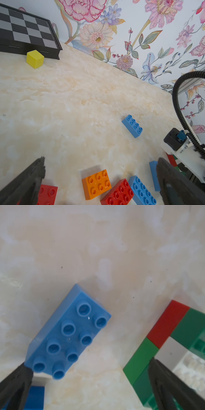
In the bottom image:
For alignment with the blue eight-stud brick near column 68, row 334, the direction of travel is left.
The camera sees the blue eight-stud brick near column 68, row 334 at a depth of 8.0 cm.
According to the wrist camera, the blue eight-stud brick near column 68, row 334 sits relative to the claw's center line at 3.3 cm up.
